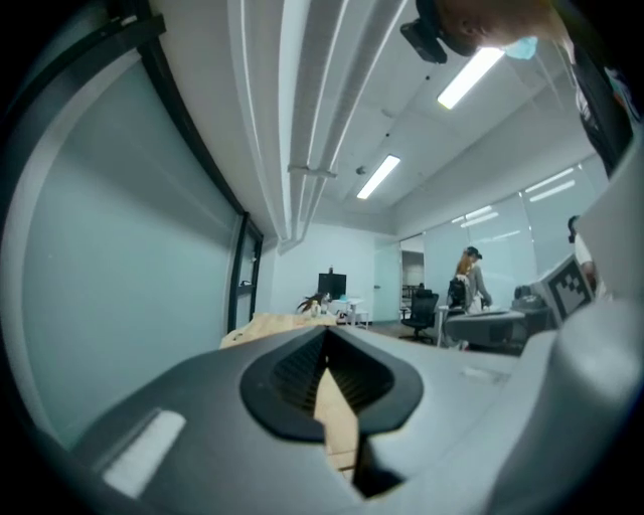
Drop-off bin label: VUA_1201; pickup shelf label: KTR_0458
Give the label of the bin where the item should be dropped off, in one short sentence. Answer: The item should be dropped off at the bin labelled VUA_1201.
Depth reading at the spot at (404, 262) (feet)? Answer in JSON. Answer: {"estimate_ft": 14.2}
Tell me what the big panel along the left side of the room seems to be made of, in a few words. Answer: Frosted glass
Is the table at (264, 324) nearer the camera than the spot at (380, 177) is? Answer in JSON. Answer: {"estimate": true}
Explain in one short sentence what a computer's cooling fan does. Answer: It moves air through the computer to carry heat away from its parts.
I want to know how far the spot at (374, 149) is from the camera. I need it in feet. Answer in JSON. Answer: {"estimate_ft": 8.0}
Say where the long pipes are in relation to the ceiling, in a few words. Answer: Just under the ceiling
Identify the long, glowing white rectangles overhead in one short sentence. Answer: They are ceiling lights.
